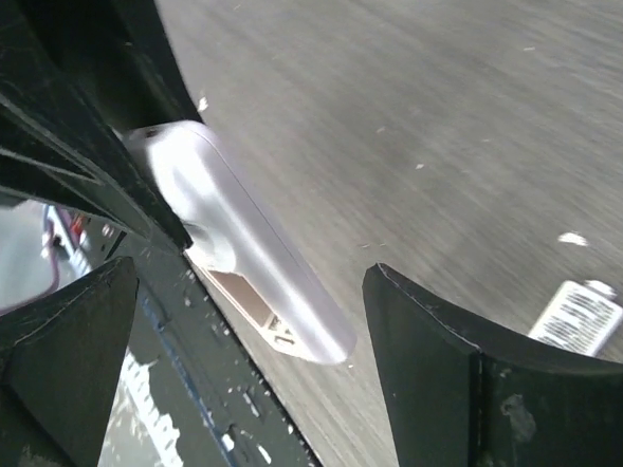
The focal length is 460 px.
What about the small printed label @ column 581, row 318, within 300 millimetres of the jaw tips? True or false? true
